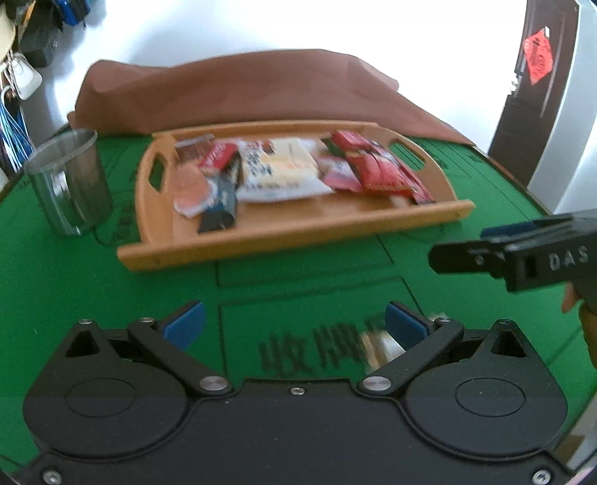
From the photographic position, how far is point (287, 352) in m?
0.177

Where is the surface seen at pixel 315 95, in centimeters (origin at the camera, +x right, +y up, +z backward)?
(3.4, 26.8, -48.8)

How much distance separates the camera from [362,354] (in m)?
0.180

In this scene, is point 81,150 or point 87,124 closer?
point 81,150

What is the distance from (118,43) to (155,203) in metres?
0.854

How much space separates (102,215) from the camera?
250 mm

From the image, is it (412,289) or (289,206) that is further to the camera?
(289,206)

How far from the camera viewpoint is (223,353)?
171mm

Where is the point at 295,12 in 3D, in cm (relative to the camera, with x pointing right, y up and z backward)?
(-0.5, 73.3, -69.8)

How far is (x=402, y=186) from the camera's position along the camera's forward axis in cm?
28.0

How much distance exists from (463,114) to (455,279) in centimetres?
121.8

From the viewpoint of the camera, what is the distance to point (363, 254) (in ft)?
0.831

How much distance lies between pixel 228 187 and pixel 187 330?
18.0cm

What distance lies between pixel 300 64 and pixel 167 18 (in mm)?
557

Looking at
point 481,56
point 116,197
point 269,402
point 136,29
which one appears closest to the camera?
point 269,402

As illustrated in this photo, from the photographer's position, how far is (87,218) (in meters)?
0.229

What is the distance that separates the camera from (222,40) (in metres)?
0.722

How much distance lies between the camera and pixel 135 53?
664 mm

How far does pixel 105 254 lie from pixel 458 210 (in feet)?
1.248

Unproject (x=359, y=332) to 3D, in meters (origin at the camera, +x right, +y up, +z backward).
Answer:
(0.046, -0.072, -0.193)

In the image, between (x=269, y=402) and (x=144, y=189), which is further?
(x=144, y=189)

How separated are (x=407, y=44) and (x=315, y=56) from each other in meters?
0.589

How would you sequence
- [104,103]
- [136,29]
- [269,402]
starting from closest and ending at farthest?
[269,402] < [104,103] < [136,29]
